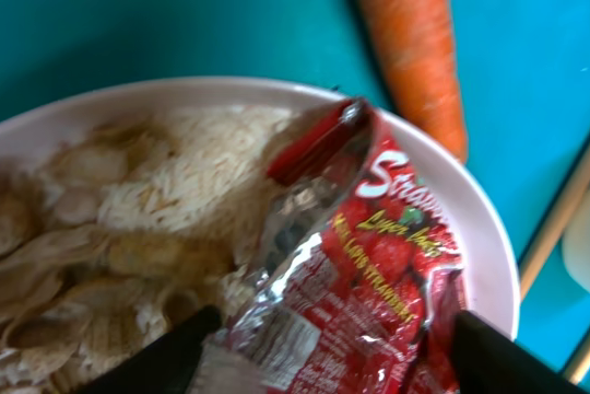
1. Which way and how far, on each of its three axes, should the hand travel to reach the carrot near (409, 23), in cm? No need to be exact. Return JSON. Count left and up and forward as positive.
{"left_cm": -2, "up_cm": 7, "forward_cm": 2}
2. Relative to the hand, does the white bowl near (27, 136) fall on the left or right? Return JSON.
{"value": "left"}
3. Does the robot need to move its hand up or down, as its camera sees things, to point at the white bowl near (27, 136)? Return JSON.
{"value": "up"}
